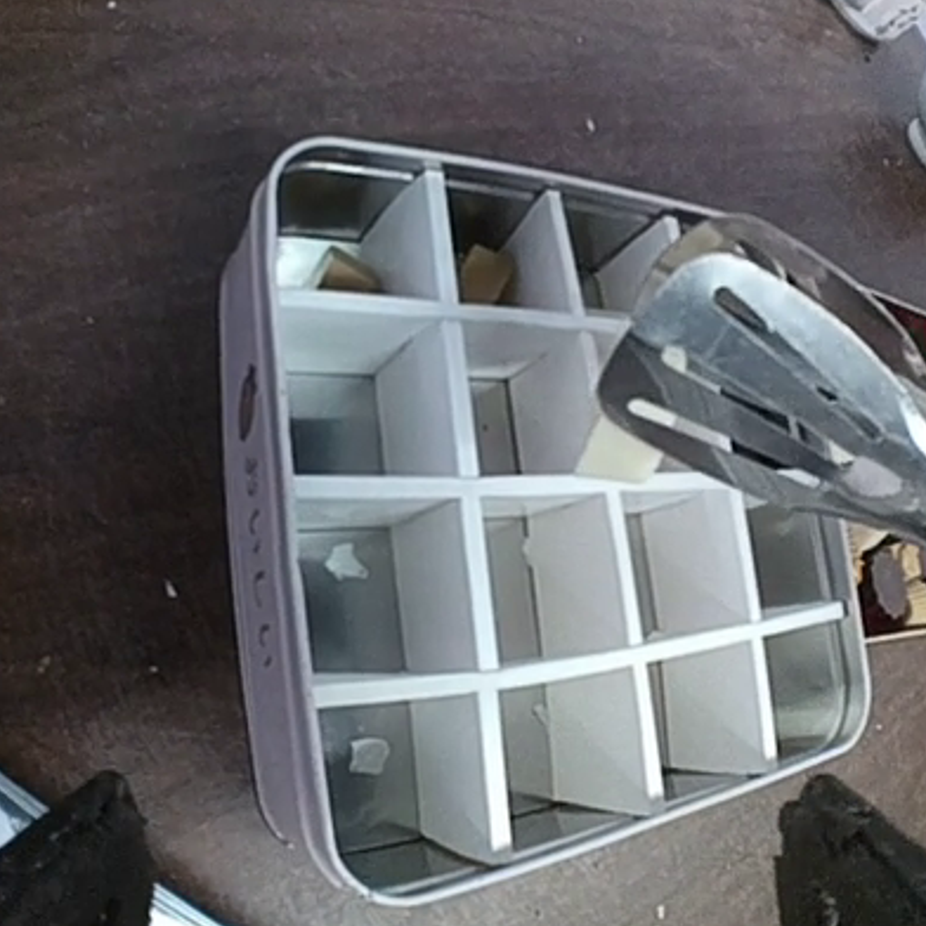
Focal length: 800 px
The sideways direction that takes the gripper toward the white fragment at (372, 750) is left.
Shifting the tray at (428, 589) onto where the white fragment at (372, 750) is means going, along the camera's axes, 1.6 cm to the left, 4.6 cm down and 0.4 cm forward.
